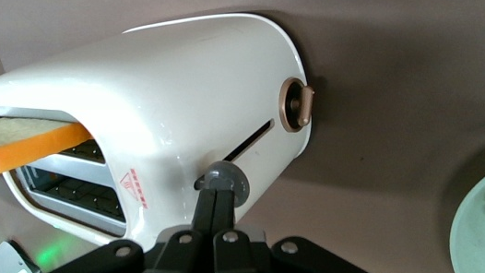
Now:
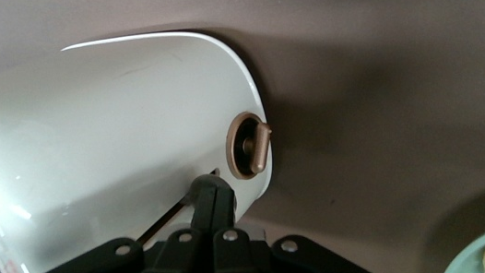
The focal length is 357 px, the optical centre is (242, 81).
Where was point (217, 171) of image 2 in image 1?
[272, 121]
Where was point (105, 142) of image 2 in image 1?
[197, 87]
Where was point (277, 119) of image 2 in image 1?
[315, 88]
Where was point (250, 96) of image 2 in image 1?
[295, 64]
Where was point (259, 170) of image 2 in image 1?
[305, 123]
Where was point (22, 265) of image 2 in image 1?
[145, 170]
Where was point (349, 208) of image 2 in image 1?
[377, 164]
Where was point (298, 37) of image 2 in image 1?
[336, 16]
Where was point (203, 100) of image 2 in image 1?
[261, 64]
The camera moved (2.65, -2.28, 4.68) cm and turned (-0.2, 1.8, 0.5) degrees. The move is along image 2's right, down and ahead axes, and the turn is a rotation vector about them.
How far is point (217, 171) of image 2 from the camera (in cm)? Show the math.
Match in image 1: (272, 121)
Lens distortion: small
Without the rotation = (272, 121) rotated by (0.2, -1.8, -0.5) degrees = (261, 119)
Parallax in y = 119 - 171 = -52 px
Pixels from centre = 119 - 81 = 38 px
Depth = (focal length × move down - pixels from centre × move ahead) / parallax = (357 × (-2.28) - 38 × 4.68) / (-52) = (-813.96 - 177.84) / (-52) = -991.8 / (-52) = 19.1 cm
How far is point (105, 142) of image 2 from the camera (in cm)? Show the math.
Match in image 1: (197, 87)
Lens distortion: small
Without the rotation = (197, 87) rotated by (0.2, -1.8, -0.5) degrees = (186, 86)
Parallax in x = 186 - 105 = 81 px
Pixels from centre = 186 - 242 = -56 px
Depth = (focal length × move right - pixels from centre × move ahead) / parallax = (357 × 2.65 - (-56) × 4.68) / 81 = (946.05 - (-262.08)) / 81 = 1208.13 / 81 = 14.9 cm
